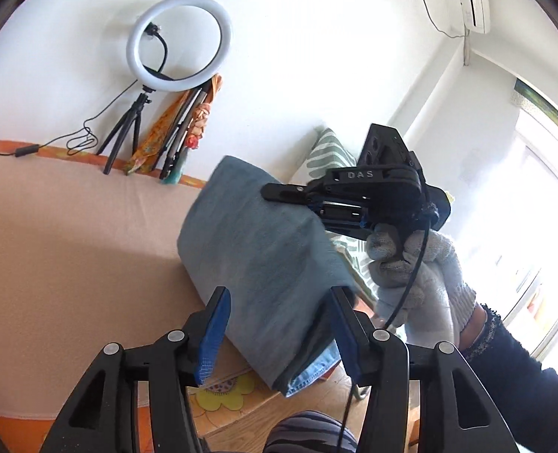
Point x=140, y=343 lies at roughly 185 millimetres from the camera.
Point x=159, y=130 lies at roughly 478 millimetres from the camera.
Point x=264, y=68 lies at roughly 542 millimetres from the camera.
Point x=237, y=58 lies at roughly 478 millimetres from the camera.
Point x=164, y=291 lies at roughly 267 millimetres from the camera.
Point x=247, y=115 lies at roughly 627 millimetres from the camera.
